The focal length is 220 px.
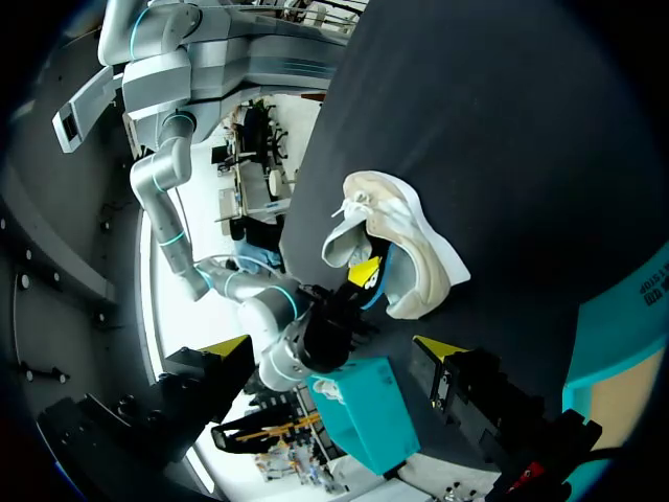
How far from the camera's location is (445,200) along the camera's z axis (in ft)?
0.917

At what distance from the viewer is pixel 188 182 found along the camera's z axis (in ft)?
11.654

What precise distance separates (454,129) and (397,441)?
637 millimetres

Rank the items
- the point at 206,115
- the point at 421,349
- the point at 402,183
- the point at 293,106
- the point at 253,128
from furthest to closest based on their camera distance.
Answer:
the point at 253,128, the point at 293,106, the point at 206,115, the point at 402,183, the point at 421,349

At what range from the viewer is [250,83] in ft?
1.995

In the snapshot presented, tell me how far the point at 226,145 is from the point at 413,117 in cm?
467.1

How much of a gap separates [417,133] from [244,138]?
4.441 metres

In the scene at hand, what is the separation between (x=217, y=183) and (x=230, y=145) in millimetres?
832

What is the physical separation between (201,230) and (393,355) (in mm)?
3781

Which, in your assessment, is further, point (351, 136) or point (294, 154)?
point (294, 154)

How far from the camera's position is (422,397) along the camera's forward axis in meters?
0.375

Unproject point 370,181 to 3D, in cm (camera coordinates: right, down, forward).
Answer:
(6.2, -12.2, 34.1)

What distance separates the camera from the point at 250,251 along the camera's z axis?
2370 mm

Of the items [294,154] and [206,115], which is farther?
[294,154]

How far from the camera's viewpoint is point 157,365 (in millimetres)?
2038

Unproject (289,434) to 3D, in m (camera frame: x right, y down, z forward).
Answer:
(-0.535, 2.188, 2.028)

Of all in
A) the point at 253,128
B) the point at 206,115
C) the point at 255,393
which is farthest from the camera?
the point at 253,128

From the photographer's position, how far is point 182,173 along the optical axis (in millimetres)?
456

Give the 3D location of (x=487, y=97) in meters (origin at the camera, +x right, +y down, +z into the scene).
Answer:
(0.192, -0.197, 0.168)

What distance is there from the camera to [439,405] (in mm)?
63

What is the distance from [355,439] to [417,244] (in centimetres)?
69.5

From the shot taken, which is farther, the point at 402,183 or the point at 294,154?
the point at 294,154

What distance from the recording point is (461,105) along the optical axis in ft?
0.676
